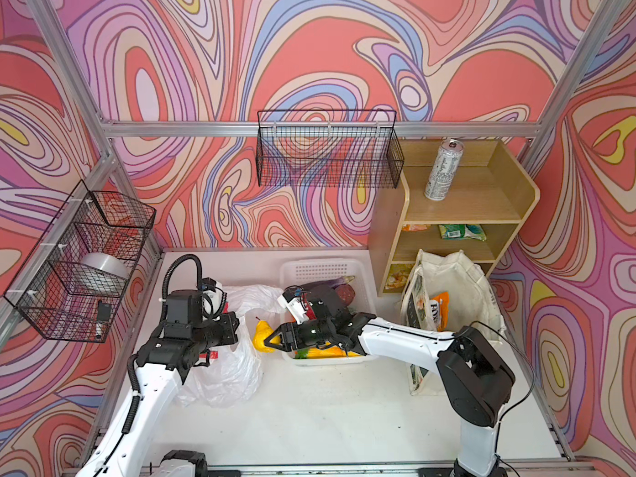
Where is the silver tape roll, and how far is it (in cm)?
(108, 262), 74.9 cm
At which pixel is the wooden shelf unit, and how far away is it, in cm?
(402, 223), 86.4 cm
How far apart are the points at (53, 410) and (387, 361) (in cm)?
82.4
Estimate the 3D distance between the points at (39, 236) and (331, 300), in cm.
60.4
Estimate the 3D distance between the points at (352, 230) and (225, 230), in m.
0.466
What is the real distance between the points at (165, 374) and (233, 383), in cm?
26.5
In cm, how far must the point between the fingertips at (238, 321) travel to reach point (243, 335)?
4.2
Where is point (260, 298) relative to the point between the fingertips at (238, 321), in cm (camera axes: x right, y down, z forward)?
4.8, -5.3, 3.7
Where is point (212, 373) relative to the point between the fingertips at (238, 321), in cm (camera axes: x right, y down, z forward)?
-4.3, 10.6, -7.4
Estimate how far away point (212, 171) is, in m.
1.046
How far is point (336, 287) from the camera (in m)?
1.050
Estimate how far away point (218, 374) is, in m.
0.732
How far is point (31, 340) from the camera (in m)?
0.696
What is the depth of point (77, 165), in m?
0.845
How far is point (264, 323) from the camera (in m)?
0.868
